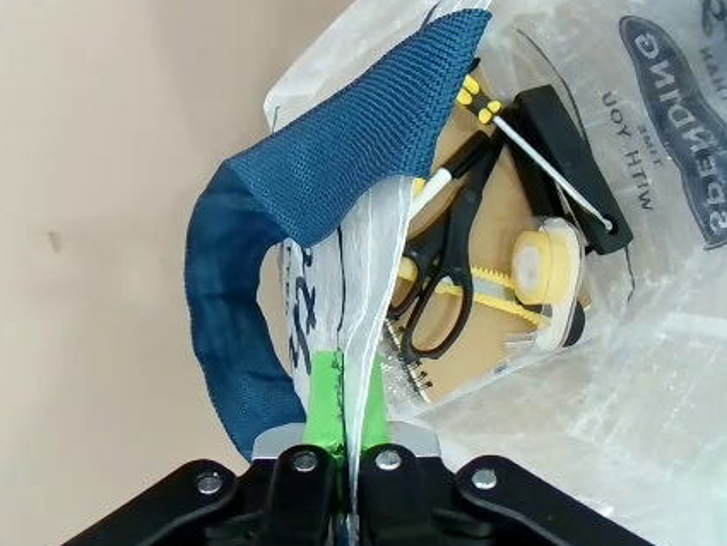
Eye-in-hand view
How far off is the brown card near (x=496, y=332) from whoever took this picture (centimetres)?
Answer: 42.0 cm.
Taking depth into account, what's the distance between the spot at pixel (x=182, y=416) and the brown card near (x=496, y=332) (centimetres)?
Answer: I'd say 21.9 cm.
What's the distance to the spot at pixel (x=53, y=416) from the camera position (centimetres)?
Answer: It's 36.6 cm away.
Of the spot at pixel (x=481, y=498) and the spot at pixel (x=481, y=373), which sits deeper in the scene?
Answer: The spot at pixel (x=481, y=373) is further.
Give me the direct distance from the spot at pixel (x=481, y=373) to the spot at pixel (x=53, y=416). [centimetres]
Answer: I'd say 29.1 cm.
